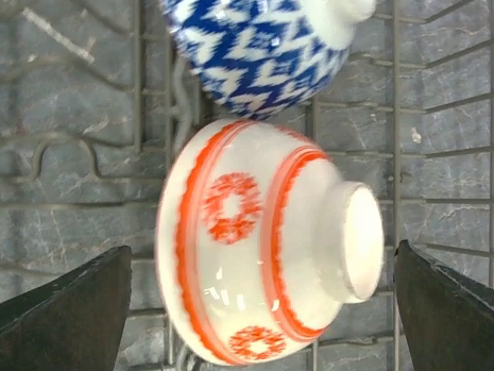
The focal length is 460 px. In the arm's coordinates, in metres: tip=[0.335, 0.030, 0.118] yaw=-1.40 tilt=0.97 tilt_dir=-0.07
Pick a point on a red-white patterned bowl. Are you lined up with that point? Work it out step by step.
Red-white patterned bowl: at (268, 249)
Going straight down, the gripper lands at: (248, 252)
Offset right in the image ≈ 0.006 m
Offset up in the image ≈ 0.001 m
Image right, in the arm's axes = (cos(yaw), sin(yaw)) = (cos(-1.40), sin(-1.40)) = (0.170, -0.985)
Image up, in the arm's axes = (-sin(yaw), cos(yaw)) = (0.985, 0.170)
Move = offset right × image right + offset up × image up = 0.006 × (0.170, -0.985) + 0.001 × (0.985, 0.170) = (0.002, -0.006) m
New position = tip + move = (0.335, 0.030) + (0.002, -0.006) = (0.337, 0.024) m
Length of the move = √(0.002² + (-0.006)²) = 0.006 m
Lined up (within 0.02 m)? 0.006 < 0.02, so yes
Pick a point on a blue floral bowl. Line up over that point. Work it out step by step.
Blue floral bowl: at (265, 5)
Going straight down, the gripper lands at: (248, 252)
Offset right in the image ≈ 0.005 m
Offset up in the image ≈ 0.089 m
Image right, in the arm's axes = (cos(yaw), sin(yaw)) = (cos(-1.40), sin(-1.40)) = (0.170, -0.985)
Image up, in the arm's axes = (-sin(yaw), cos(yaw)) = (0.985, 0.170)
Move = offset right × image right + offset up × image up = 0.005 × (0.170, -0.985) + 0.089 × (0.985, 0.170) = (0.089, 0.010) m
New position = tip + move = (0.335, 0.030) + (0.089, 0.010) = (0.424, 0.040) m
Length of the move = √(0.089² + 0.010²) = 0.090 m
Lined up to begin with (within 0.02 m)? 0.090 ≥ 0.02, so no
